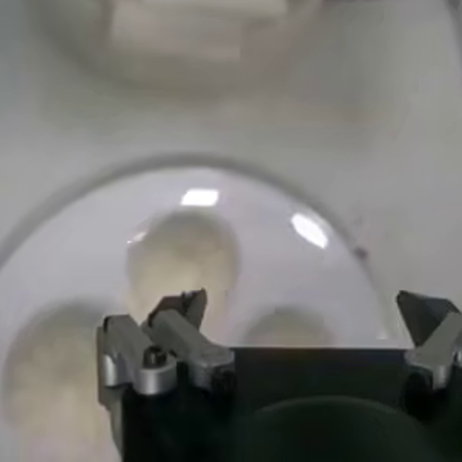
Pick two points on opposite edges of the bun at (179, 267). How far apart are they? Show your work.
Actual size: about 8.0 cm
Edges: (129, 258), (235, 279)
Apparent size = sqrt((235 - 129)^2 + (279 - 258)^2) = 108 px
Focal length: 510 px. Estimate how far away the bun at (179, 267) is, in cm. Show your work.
Depth = focal length * actual size / apparent size = 510 * 8.0 / 108 = 37.8 cm
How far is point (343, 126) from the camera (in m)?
0.452
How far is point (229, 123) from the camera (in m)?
0.425
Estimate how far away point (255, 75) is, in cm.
44.4
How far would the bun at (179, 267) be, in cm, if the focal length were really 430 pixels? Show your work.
Depth = focal length * actual size / apparent size = 430 * 8.0 / 108 = 31.9 cm
